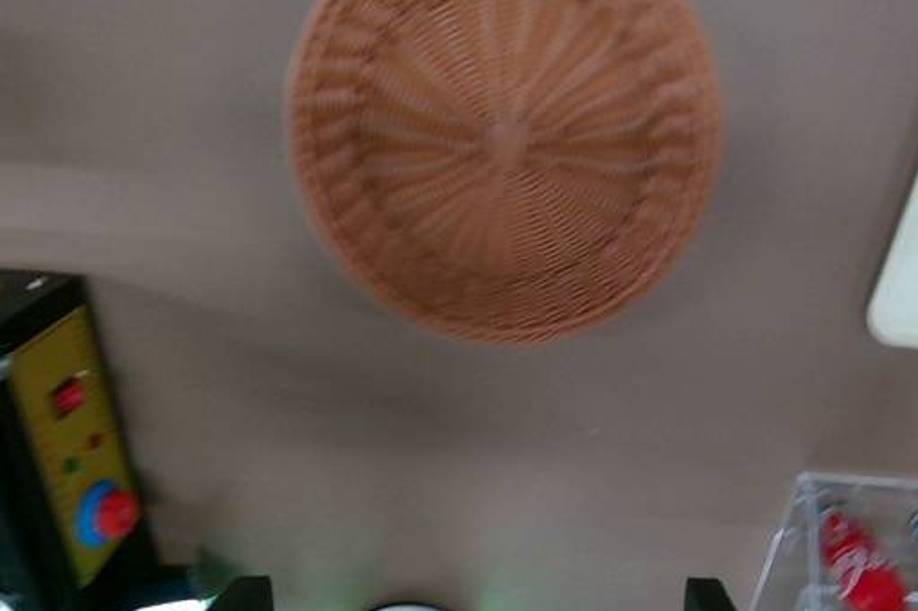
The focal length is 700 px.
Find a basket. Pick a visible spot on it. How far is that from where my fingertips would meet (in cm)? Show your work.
Where the fingertips would meet: pixel (484, 588), depth ≈ 16.3 cm
Basket: pixel (505, 108), depth ≈ 50.7 cm
Forward = object depth - fingertip depth = 50.7 - 16.3 = 34.4 cm
Right of the fingertips ≈ -1.0 cm
Down from the fingertips ≈ -24.0 cm
Distance = √(forward² + right² + down²) = √(34.4² + (-1.0)² + (-24.0)²) = 42.0 cm
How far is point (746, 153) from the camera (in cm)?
52.7
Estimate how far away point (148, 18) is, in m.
0.488
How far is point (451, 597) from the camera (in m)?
0.753
